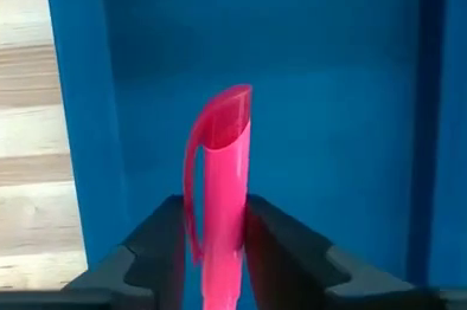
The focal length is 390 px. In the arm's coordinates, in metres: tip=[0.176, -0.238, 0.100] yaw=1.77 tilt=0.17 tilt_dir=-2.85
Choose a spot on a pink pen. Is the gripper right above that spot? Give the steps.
Pink pen: pixel (219, 198)
Going straight down, the gripper lands at: (217, 210)
Error right in the picture: about -0.001 m
Error up in the picture: about 0.007 m
Picture right, in the arm's axes = (cos(yaw), sin(yaw)) = (cos(1.77), sin(1.77)) = (-0.198, 0.980)
Picture up, in the arm's axes = (-sin(yaw), cos(yaw)) = (-0.980, -0.198)
Move = error right * picture right + error up * picture up = -0.001 * (-0.198, 0.980) + 0.007 * (-0.980, -0.198) = (-0.007, -0.002) m
Target = tip + move = (0.176, -0.238) + (-0.007, -0.002) = (0.169, -0.240) m
Length of the move = sqrt((-0.007)^2 + (-0.002)^2) = 0.007 m
Lined up (within 0.02 m)? 0.007 < 0.02, so yes
